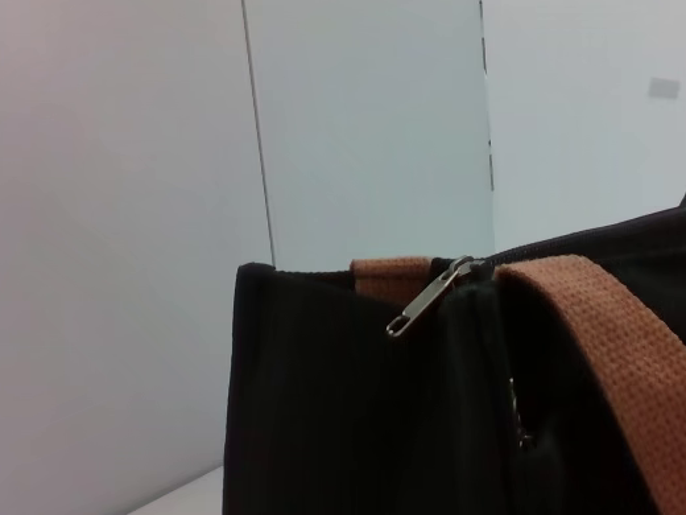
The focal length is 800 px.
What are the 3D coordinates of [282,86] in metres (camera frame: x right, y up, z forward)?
(-0.052, 0.147, 0.700)

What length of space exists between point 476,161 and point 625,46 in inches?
8.04

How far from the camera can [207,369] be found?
0.640 meters

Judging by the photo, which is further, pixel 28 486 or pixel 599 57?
pixel 599 57

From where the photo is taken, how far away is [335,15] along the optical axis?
0.754m

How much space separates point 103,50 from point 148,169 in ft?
0.280

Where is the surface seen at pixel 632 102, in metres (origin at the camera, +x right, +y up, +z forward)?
(0.319, 0.171, 0.891)

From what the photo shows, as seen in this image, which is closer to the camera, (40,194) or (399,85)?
(40,194)

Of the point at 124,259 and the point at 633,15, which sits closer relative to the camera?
the point at 124,259

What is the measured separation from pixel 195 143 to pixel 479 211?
454 mm

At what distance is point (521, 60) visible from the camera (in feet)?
3.115

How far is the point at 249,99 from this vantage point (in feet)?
2.197

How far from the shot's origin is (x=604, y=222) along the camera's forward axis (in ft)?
3.042

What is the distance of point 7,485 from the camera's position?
20.16 inches

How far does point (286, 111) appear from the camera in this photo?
0.705 meters

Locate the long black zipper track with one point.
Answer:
(579,246)

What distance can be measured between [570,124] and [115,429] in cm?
61.8

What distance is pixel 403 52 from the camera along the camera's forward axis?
0.842 meters
